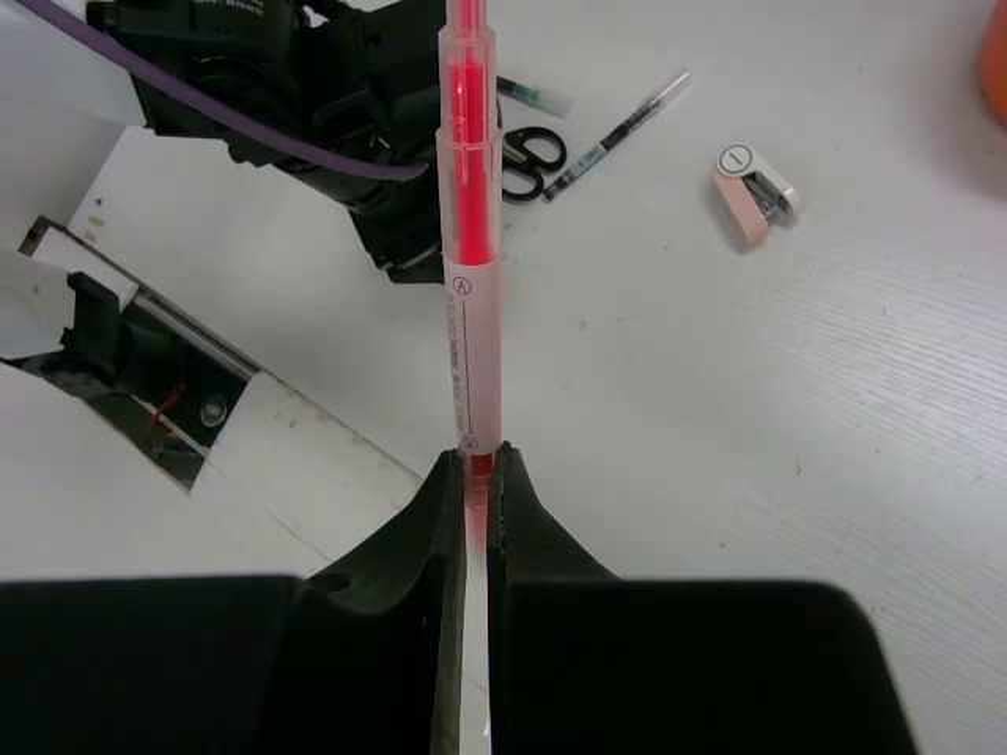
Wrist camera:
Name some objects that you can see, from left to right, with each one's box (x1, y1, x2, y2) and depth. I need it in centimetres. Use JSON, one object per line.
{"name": "clear black pen", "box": [543, 71, 691, 203], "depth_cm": 47.5}
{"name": "pink stapler", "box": [714, 145, 802, 247], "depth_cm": 41.4}

